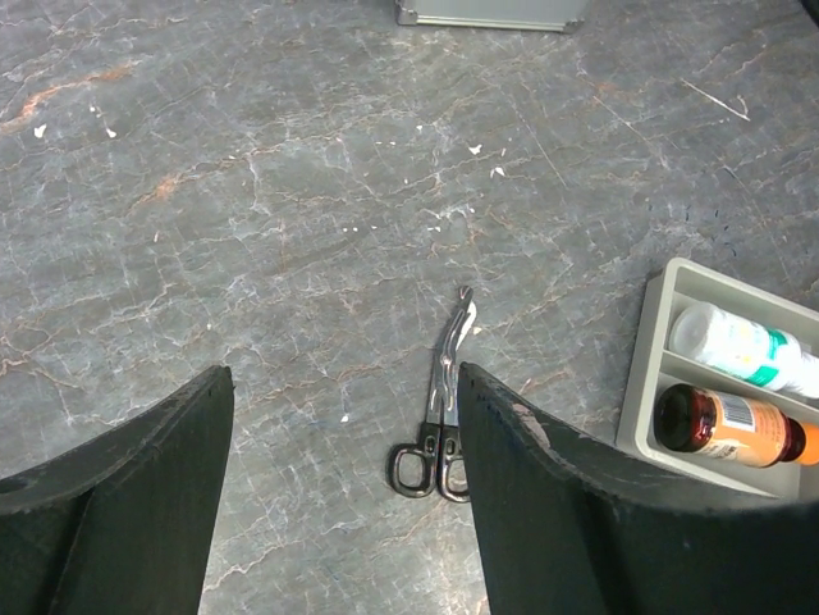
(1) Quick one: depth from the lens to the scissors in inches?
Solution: 14.1
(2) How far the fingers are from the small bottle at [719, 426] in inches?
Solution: 12.1
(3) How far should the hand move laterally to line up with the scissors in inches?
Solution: 2.3 right
